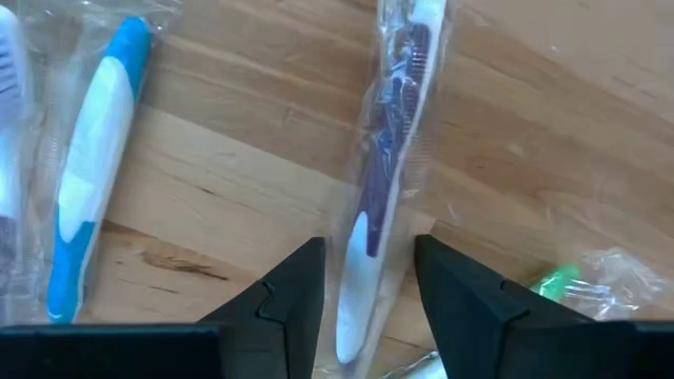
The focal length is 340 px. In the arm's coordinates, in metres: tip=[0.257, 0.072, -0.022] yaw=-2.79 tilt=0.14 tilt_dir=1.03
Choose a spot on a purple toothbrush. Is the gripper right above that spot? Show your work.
Purple toothbrush: at (388, 179)
Going straight down, the gripper lands at: (377, 247)
Offset right in the picture ≈ 0.001 m
Offset up in the picture ≈ 0.027 m
Picture right, in the arm's axes = (cos(yaw), sin(yaw)) = (cos(-2.79), sin(-2.79)) = (-0.939, -0.344)
Picture up, in the arm's axes = (-sin(yaw), cos(yaw)) = (0.344, -0.939)
Move = offset right × picture right + offset up × picture up = 0.001 × (-0.939, -0.344) + 0.027 × (0.344, -0.939) = (0.008, -0.026) m
New position = tip + move = (0.257, 0.072) + (0.008, -0.026) = (0.265, 0.046) m
Length of the move = √(0.008² + (-0.026)²) = 0.027 m
Lined up (within 0.02 m)? 0.027 ≥ 0.02, so no
